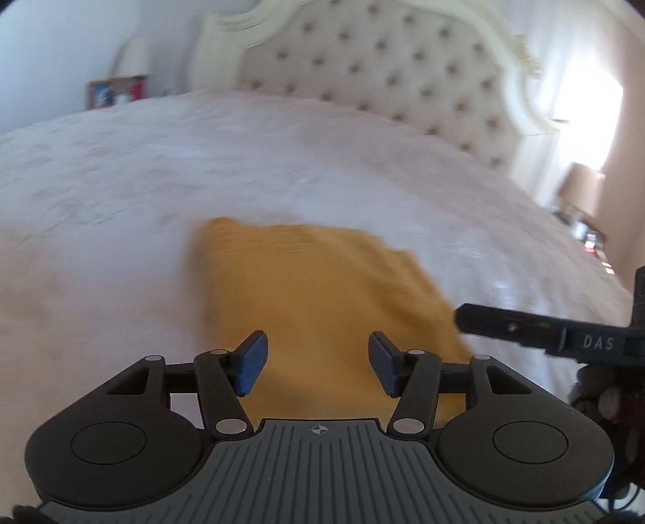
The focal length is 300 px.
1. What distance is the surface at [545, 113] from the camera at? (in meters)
0.890 m
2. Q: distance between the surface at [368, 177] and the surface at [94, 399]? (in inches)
24.1 in
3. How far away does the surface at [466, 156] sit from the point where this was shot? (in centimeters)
88.9 cm
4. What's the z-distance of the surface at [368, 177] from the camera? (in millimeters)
603 mm
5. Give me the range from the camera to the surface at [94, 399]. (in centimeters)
5.9 cm
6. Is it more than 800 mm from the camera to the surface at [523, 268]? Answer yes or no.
no
